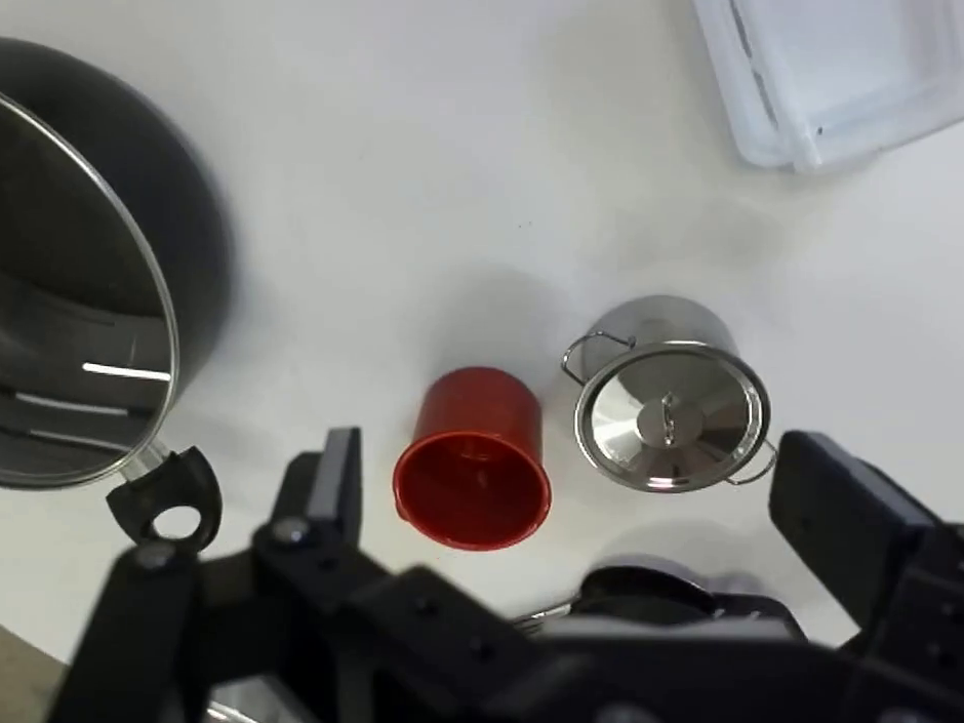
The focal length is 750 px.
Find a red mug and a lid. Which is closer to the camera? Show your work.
Red mug: pixel (470, 480), depth ~ 50.6 cm
Lid: pixel (675, 401), depth ~ 40.3 cm
Depths: 40.3 < 50.6
Closer to the camera: lid
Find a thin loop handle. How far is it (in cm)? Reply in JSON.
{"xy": [602, 334], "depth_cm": 43.7}
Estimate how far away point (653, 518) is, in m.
0.533
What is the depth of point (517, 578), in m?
0.588
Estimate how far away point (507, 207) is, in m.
0.431
